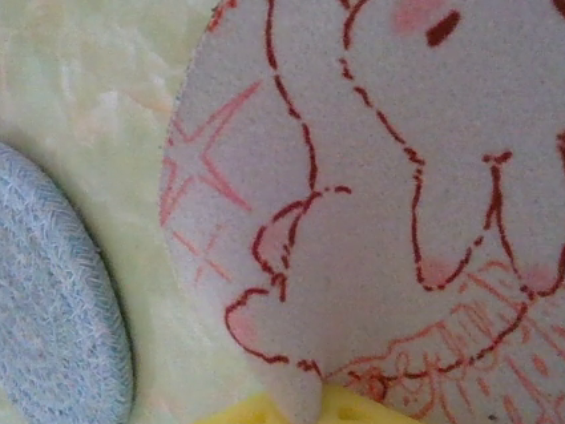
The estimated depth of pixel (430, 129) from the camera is 7 centimetres.
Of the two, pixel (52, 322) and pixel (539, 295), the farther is pixel (52, 322).
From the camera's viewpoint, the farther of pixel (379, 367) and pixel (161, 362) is pixel (161, 362).
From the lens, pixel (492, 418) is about 8 centimetres away.
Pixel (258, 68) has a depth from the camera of 7 centimetres.
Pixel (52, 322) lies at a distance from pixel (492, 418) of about 13 centimetres.
